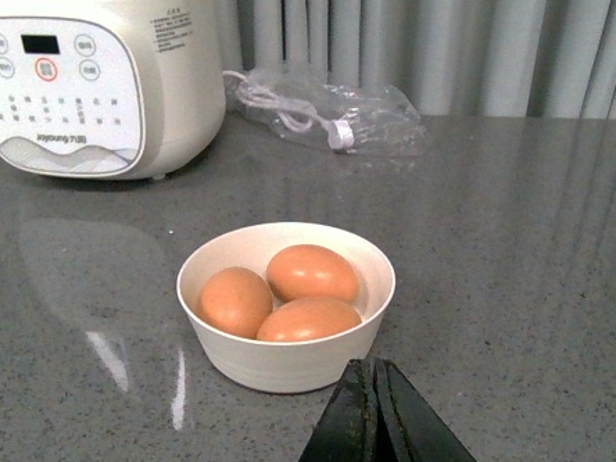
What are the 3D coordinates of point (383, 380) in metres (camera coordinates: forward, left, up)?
(0.090, -0.012, -0.025)

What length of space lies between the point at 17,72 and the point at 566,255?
1.507ft

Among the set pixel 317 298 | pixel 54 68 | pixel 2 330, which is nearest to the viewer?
pixel 317 298

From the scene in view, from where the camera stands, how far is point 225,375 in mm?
303

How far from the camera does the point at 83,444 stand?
0.262 m

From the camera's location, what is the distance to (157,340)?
330 millimetres

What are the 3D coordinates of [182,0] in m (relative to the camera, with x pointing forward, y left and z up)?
(0.475, 0.106, 0.195)

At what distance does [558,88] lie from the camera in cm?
71.6

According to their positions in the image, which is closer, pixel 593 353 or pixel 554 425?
pixel 554 425

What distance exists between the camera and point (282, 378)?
0.275m

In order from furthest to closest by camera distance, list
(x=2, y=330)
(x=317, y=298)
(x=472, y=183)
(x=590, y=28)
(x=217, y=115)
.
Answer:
(x=590, y=28), (x=217, y=115), (x=472, y=183), (x=2, y=330), (x=317, y=298)

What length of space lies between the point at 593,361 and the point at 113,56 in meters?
0.404

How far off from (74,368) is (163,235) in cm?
15.5

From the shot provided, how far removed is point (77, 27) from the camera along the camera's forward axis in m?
0.431

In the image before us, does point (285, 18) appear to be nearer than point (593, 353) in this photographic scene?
No

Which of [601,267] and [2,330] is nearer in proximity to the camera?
[2,330]

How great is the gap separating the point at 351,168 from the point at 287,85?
0.522 ft

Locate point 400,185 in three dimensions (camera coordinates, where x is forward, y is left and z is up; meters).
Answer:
(0.531, -0.088, 0.044)

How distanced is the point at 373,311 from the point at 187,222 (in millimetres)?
209

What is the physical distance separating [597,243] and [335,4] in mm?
422

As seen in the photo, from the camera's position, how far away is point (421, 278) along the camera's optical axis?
0.388 meters

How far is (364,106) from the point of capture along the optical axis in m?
0.590

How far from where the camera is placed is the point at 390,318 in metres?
0.348
